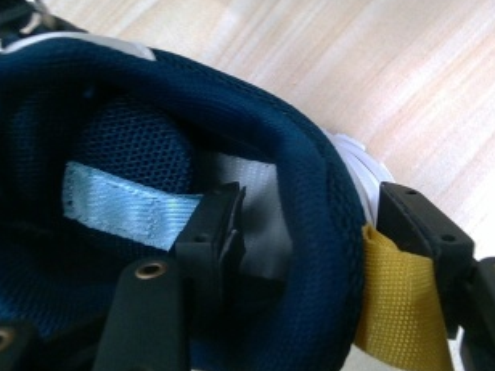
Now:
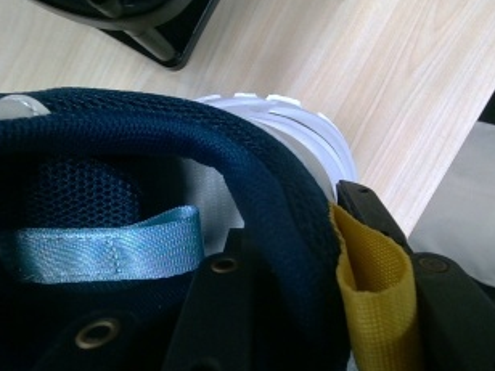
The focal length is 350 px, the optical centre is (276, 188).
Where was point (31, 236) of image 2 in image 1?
moved
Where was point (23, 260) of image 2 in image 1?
moved
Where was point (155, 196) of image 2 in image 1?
moved
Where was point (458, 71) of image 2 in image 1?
out of view
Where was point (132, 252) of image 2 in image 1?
moved
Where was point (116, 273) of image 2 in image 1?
moved
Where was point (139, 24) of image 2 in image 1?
out of view
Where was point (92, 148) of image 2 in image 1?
on the gripper
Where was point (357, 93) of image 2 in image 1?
out of view
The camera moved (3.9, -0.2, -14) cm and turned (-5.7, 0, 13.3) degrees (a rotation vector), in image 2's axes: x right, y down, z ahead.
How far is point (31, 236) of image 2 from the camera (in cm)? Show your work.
In image 1: it moved, so can't triangulate
Depth by eye: about 8.7 cm
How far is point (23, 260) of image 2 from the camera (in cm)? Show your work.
In image 1: it moved, so can't triangulate
Depth by eye: about 8.8 cm
